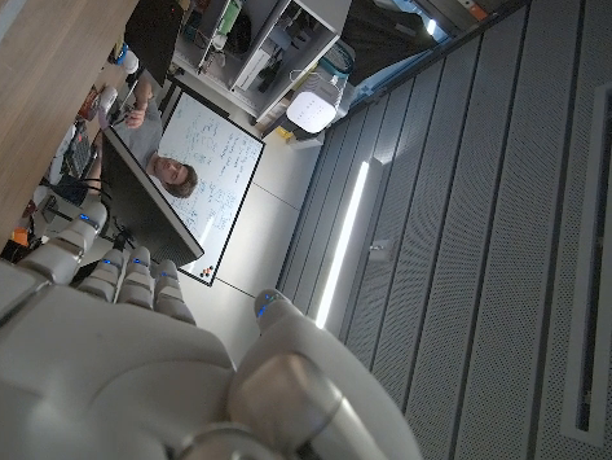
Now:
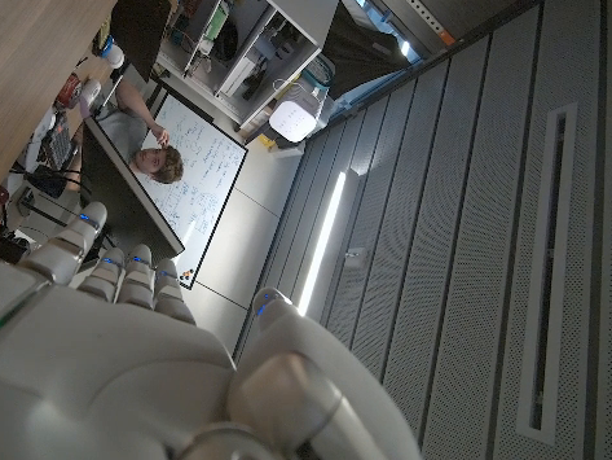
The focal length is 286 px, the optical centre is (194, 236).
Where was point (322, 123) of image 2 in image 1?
[342, 112]
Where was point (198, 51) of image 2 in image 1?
[212, 46]
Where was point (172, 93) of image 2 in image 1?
[187, 91]
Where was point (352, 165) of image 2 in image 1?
[375, 153]
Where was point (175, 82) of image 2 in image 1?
[189, 79]
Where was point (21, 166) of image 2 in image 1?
[46, 180]
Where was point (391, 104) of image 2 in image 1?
[416, 87]
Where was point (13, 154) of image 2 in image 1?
[40, 174]
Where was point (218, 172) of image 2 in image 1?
[235, 168]
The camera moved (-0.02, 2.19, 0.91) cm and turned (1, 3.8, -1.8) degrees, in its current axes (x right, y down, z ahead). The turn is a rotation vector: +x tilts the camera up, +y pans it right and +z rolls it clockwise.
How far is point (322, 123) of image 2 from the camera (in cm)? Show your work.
In image 1: (342, 112)
Lens distortion: small, but non-square pixels can throw off triangulation
Estimated depth ≈ 236.1 cm
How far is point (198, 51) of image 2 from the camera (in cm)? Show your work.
In image 1: (212, 46)
Lens distortion: small, but non-square pixels can throw off triangulation
Estimated depth ≈ 215.6 cm
